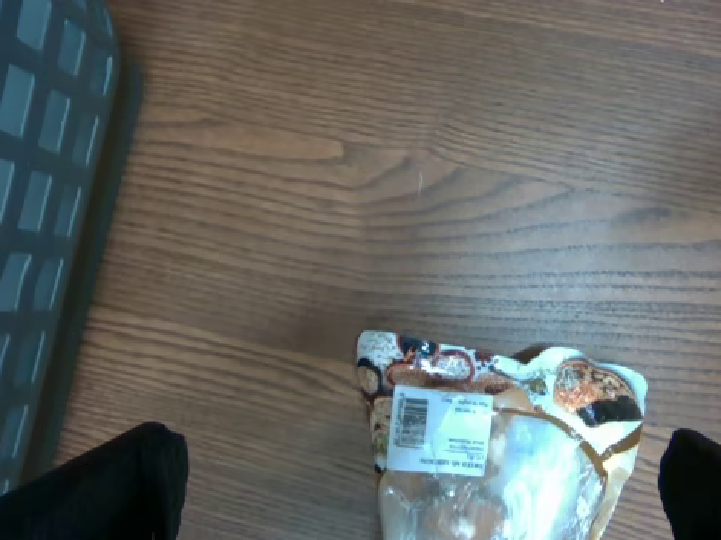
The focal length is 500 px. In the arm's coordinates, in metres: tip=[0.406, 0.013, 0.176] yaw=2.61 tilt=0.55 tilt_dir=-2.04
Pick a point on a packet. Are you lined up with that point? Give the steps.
Packet: pixel (504, 435)
Spot straight below the gripper: (428, 373)
Offset right in the image: about 0.037 m
Offset up in the image: about -0.030 m
Image right, in the arm's axes = (cos(yaw), sin(yaw)) = (cos(2.61), sin(2.61)) = (-0.862, 0.507)
Image up, in the arm's axes = (-sin(yaw), cos(yaw)) = (-0.507, -0.862)
Move = offset right * image right + offset up * image up = 0.037 * (-0.862, 0.507) + (-0.030) * (-0.507, -0.862) = (-0.017, 0.045) m
Target = tip + move = (0.406, 0.013) + (-0.017, 0.045) = (0.389, 0.058) m
Length of the move = sqrt((-0.017)^2 + 0.045^2) = 0.048 m
Lined up (within 0.02 m)? 0.048 >= 0.02, so no
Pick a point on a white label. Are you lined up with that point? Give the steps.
White label: pixel (440, 419)
Spot straight below the gripper: (428, 373)
Offset right in the image: about 0.006 m
Offset up in the image: about -0.022 m
Image right, in the arm's axes = (cos(yaw), sin(yaw)) = (cos(2.61), sin(2.61)) = (-0.862, 0.507)
Image up, in the arm's axes = (-sin(yaw), cos(yaw)) = (-0.507, -0.862)
Move = offset right * image right + offset up * image up = 0.006 * (-0.862, 0.507) + (-0.022) * (-0.507, -0.862) = (0.006, 0.022) m
Target = tip + move = (0.406, 0.013) + (0.006, 0.022) = (0.412, 0.035) m
Length of the move = sqrt(0.006^2 + 0.022^2) = 0.023 m
Lined up (within 0.02 m)? 0.023 >= 0.02, so no
